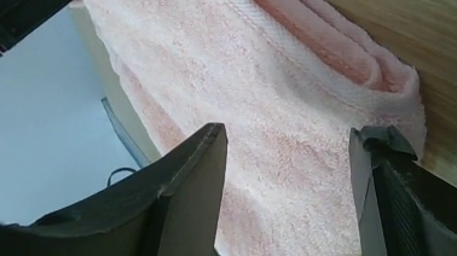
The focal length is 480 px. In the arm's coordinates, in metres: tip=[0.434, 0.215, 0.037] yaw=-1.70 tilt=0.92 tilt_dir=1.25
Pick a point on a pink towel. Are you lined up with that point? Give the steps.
Pink towel: at (213, 35)
Going straight down, the gripper lands at: (315, 115)
Error right in the image ≈ -0.057 m
Error up in the image ≈ 0.002 m
Image right, in the arm's axes = (cos(yaw), sin(yaw)) = (cos(-1.70), sin(-1.70)) = (-0.129, -0.992)
Image up, in the arm's axes = (-sin(yaw), cos(yaw)) = (0.992, -0.129)
Move = error right · image right + error up · image up = -0.057 · (-0.129, -0.992) + 0.002 · (0.992, -0.129) = (0.009, 0.056) m
Target = tip + move = (0.434, 0.215) + (0.009, 0.056) = (0.443, 0.271) m
Length of the move = √(0.009² + 0.056²) = 0.057 m
Lined up (within 0.02 m)? 0.057 ≥ 0.02, so no
